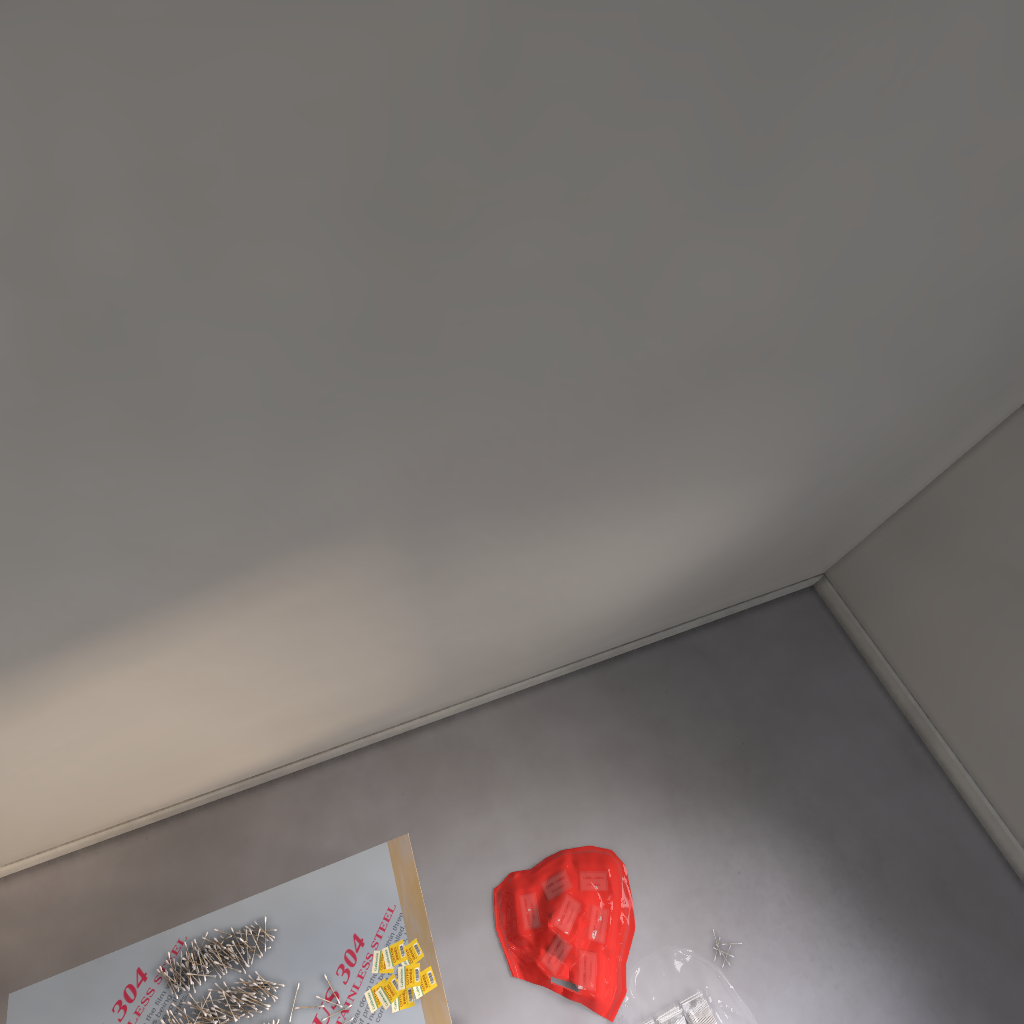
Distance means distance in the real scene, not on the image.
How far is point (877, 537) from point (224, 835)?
2795mm

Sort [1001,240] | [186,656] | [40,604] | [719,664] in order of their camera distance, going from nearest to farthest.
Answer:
[40,604], [1001,240], [186,656], [719,664]

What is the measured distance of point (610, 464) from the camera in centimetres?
109.7

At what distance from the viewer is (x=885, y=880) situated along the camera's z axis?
6.698ft

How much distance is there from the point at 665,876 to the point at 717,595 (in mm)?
1059

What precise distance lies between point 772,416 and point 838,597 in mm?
1793

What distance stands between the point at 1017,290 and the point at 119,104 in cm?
147.8

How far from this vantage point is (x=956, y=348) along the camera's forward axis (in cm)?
121.1

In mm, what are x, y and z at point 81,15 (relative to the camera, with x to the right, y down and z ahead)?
(-289, -334, 370)

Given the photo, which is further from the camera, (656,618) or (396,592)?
(656,618)

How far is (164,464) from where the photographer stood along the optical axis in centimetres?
70.5

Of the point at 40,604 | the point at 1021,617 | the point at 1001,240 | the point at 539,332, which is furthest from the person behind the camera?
the point at 1021,617

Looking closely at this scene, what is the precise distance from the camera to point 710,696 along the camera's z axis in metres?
2.375

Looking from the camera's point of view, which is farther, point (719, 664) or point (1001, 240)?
point (719, 664)

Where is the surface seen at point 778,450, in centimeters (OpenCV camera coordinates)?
(63.9, -14.7, 132.0)

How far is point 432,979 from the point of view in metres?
1.405

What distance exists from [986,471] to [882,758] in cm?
124.2

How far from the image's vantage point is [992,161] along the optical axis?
78.1 centimetres

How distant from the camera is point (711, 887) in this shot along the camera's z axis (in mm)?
2003

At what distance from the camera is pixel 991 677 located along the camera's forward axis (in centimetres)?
197.7

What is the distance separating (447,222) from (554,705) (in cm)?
209.0

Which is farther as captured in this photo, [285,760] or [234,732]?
[285,760]

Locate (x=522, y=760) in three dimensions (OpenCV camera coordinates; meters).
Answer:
(0.042, 0.994, 2.201)
